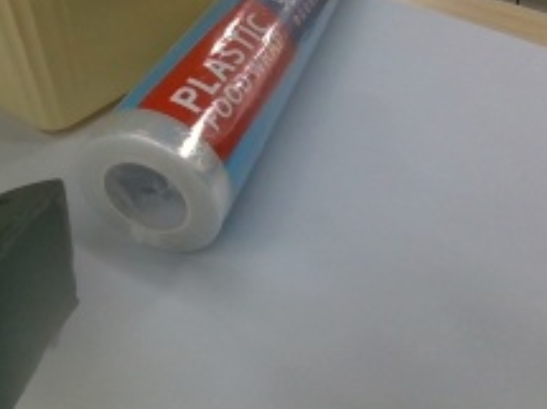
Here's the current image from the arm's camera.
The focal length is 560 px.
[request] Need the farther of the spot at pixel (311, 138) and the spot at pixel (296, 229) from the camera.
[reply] The spot at pixel (311, 138) is further.
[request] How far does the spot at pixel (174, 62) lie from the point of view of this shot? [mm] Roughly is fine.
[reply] It's 220 mm away.
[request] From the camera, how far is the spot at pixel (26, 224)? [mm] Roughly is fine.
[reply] Close to 78 mm.
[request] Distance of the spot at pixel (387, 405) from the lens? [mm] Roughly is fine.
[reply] 182 mm or so.
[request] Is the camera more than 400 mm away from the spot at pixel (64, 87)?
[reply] No
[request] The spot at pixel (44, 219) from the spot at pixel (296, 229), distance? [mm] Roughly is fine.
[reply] Estimated: 158 mm.
